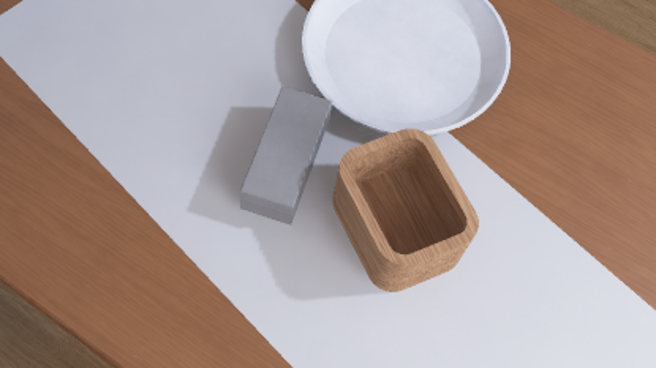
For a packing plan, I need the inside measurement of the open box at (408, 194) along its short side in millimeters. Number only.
66
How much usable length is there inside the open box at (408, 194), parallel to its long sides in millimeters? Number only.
90
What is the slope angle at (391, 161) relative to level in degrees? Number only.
89
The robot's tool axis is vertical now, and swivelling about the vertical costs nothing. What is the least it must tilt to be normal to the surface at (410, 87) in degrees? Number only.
0
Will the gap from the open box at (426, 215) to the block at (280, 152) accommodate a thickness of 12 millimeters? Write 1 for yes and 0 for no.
1
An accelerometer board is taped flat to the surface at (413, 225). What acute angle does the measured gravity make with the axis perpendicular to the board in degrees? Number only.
0
